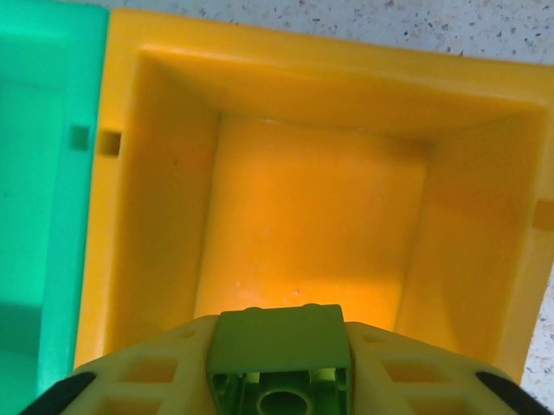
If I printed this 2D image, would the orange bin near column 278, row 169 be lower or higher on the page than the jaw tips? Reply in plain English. The orange bin near column 278, row 169 is higher in the 2D image.
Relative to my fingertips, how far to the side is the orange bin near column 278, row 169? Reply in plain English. The left/right gap between the gripper fingers and the orange bin measures 2 mm to the left.
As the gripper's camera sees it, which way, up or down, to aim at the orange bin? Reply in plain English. In the gripper's camera frame, the direction toward the orange bin is up.
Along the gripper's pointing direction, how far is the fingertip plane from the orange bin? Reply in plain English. Counting only the direction the gripper points, the orange bin is ahead of the jaw tips by 85 mm.
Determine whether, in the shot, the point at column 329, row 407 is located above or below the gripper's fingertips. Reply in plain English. In the shot, the point at column 329, row 407 is below the gripper's fingertips.
